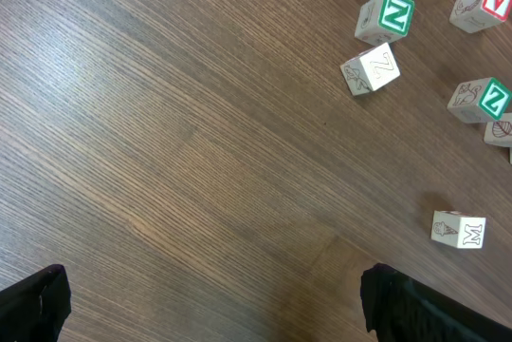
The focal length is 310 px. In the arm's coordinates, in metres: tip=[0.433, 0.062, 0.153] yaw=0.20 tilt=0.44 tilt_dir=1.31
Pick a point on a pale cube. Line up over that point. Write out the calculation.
Pale cube: pixel (459, 228)
Going straight down, the gripper lands at: (178, 199)
Offset right in the image ≈ 0.258 m
Offset up in the image ≈ -0.028 m
Image right, in the arm's axes = (cos(yaw), sin(yaw)) = (cos(0.20), sin(0.20)) = (0.980, 0.199)
Image up, in the arm's axes = (-sin(yaw), cos(yaw)) = (-0.199, 0.980)
Move = offset right × image right + offset up × image up = 0.258 × (0.980, 0.199) + (-0.028) × (-0.199, 0.980) = (0.258, 0.024) m
New position = tip + move = (0.433, 0.062) + (0.258, 0.024) = (0.691, 0.086) m
Length of the move = √(0.258² + 0.024²) = 0.259 m
Lined up to begin with (within 0.02 m)? 0.259 ≥ 0.02, so no
